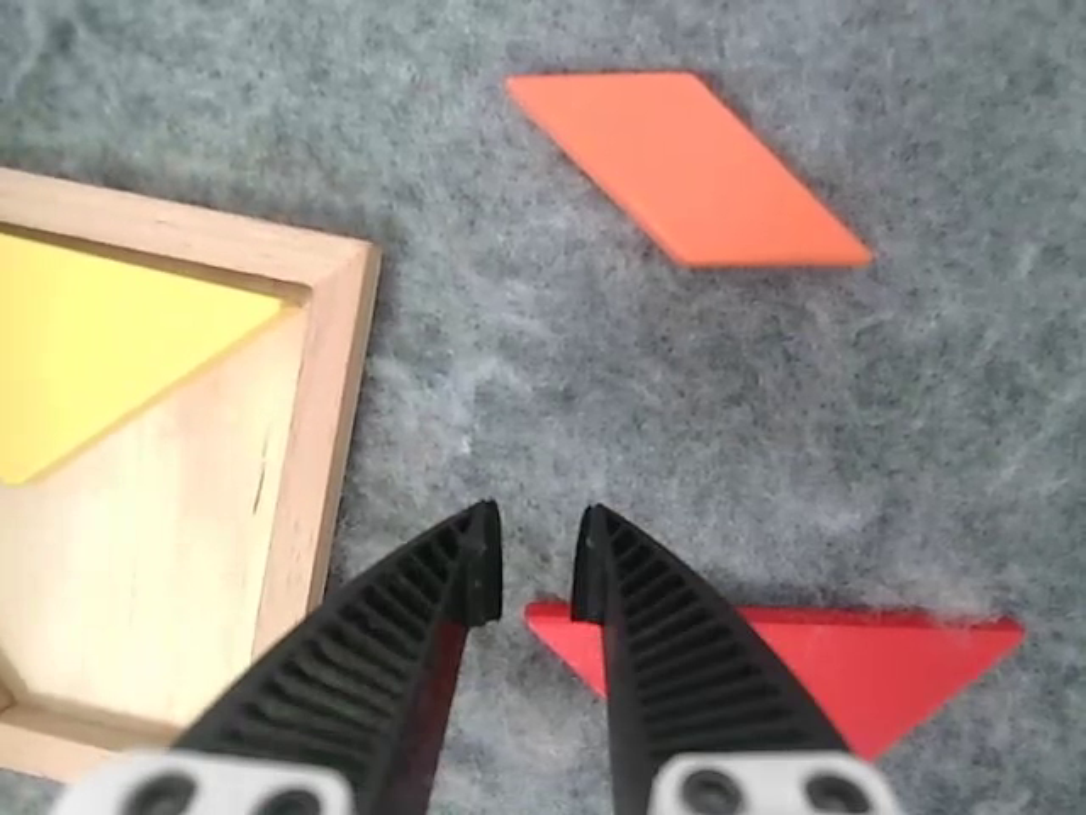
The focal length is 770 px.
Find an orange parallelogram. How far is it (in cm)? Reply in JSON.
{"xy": [688, 170], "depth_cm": 14.2}
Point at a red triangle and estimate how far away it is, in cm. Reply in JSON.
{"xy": [815, 664], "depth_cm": 15.0}
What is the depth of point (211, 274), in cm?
15.1
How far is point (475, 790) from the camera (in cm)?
16.2
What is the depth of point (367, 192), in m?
0.155
